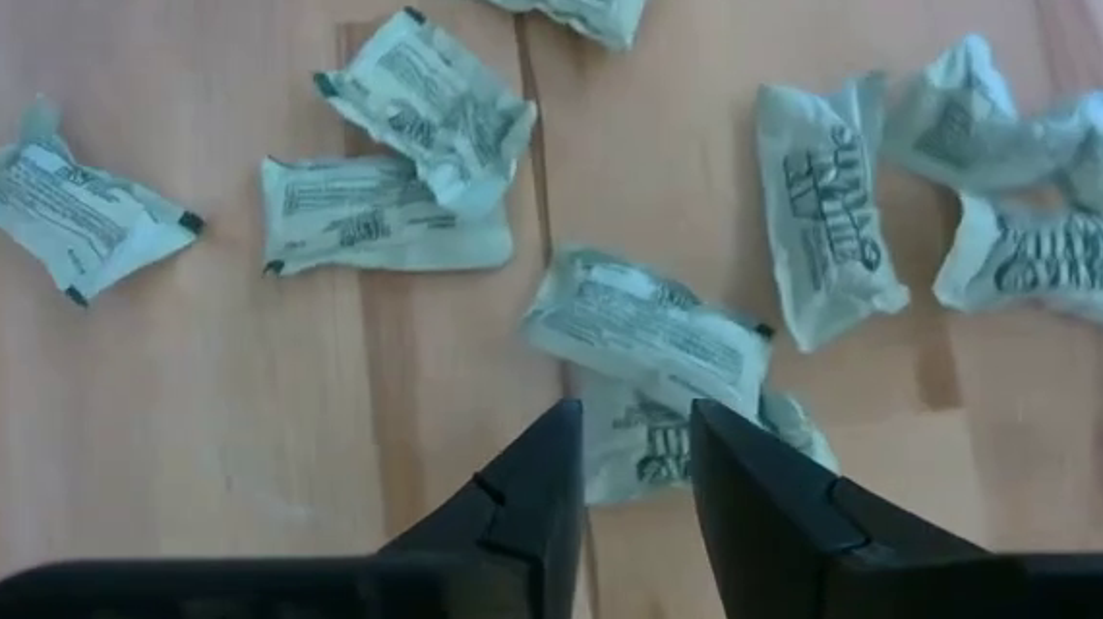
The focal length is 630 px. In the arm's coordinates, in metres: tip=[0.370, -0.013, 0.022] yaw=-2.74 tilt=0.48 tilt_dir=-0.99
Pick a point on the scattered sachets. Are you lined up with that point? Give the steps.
Scattered sachets: at (641, 327)
Spot straight below the gripper: (648, 427)
Gap right in the image: about -0.001 m
Gap up in the image: about 0.020 m
Image right, in the arm's axes = (cos(yaw), sin(yaw)) = (cos(-2.74), sin(-2.74)) = (-0.920, -0.391)
Image up, in the arm's axes = (-sin(yaw), cos(yaw)) = (0.391, -0.920)
Move = gap right * image right + gap up * image up = -0.001 * (-0.920, -0.391) + 0.020 * (0.391, -0.920) = (0.009, -0.018) m
Target = tip + move = (0.370, -0.013) + (0.009, -0.018) = (0.379, -0.031) m
Distance to move = sqrt(0.009^2 + (-0.018)^2) = 0.02012 m
Lined up (within 0.02 m)? 0.02012 >= 0.02, so no
